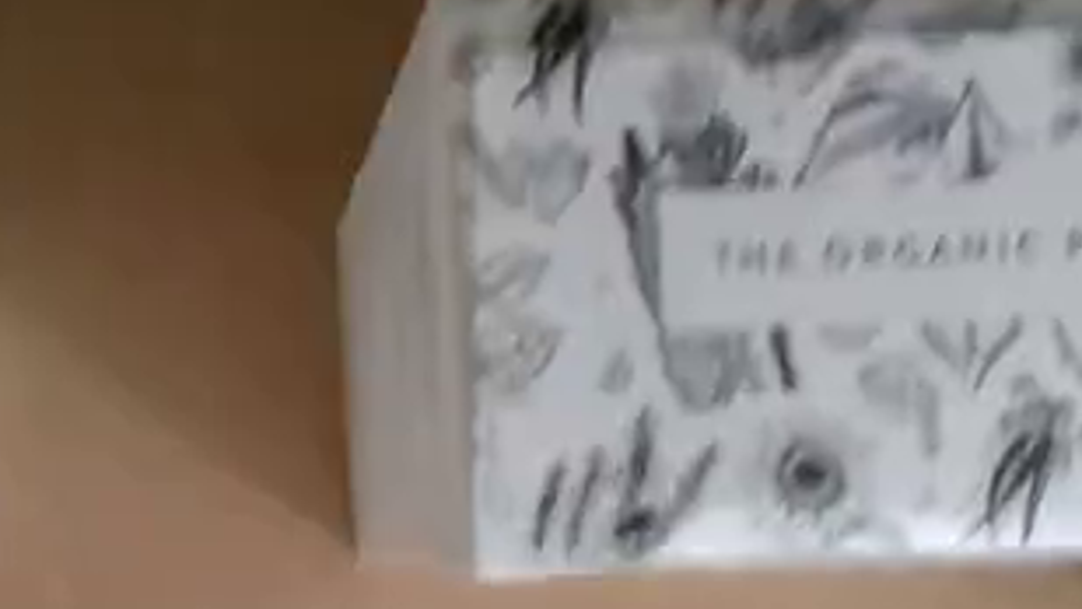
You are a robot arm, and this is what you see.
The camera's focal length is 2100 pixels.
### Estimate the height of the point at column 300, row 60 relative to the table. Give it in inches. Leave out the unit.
0.0

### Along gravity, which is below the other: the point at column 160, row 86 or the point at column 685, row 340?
point at column 160, row 86

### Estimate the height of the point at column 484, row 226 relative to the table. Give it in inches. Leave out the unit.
7.3

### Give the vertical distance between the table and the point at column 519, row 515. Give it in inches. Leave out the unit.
7.3

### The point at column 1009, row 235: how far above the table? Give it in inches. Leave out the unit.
7.4

